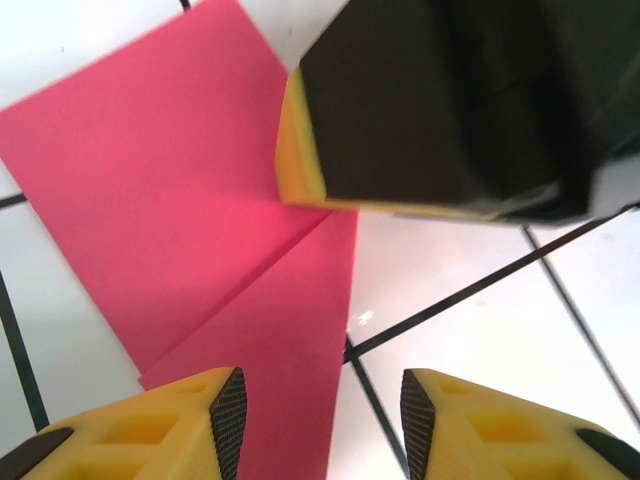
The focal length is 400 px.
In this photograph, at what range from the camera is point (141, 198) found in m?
0.148

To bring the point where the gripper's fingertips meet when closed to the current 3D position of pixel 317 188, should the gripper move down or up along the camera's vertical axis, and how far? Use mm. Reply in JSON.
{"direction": "up", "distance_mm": 47}

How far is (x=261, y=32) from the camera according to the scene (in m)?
0.182

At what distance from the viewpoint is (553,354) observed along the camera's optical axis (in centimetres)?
16.5

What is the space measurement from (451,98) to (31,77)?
162 mm

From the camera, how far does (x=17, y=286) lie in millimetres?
131

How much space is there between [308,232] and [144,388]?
80 mm

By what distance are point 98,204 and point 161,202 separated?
0.86 inches

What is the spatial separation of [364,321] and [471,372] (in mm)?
48

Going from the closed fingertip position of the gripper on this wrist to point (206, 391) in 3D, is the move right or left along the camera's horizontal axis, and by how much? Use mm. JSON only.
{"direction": "left", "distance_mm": 23}

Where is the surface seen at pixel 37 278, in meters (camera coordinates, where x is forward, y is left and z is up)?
(0.133, 0.095, -0.012)

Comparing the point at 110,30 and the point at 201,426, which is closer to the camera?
the point at 201,426

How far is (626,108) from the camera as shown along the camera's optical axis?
4.3 centimetres

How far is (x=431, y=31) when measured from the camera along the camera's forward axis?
75 mm

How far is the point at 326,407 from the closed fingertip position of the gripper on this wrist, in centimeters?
5.3

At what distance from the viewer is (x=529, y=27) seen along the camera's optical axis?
6.9 centimetres

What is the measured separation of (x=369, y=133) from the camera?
0.277ft

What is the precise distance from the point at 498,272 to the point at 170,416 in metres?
0.146

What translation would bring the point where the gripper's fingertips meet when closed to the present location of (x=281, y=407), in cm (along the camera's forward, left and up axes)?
(4.3, 1.4, -2.3)

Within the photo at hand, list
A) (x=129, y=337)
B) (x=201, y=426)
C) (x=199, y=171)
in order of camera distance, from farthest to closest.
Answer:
(x=199, y=171) → (x=129, y=337) → (x=201, y=426)

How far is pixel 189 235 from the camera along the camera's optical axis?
0.485 ft

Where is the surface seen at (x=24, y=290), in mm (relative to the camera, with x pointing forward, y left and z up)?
(131, 98, -16)

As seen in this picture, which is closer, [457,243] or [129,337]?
[129,337]

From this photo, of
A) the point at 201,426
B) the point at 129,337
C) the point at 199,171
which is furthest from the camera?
the point at 199,171

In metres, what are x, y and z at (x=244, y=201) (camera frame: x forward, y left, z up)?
(0.156, 0.029, 0.016)

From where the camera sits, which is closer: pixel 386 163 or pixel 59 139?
pixel 386 163
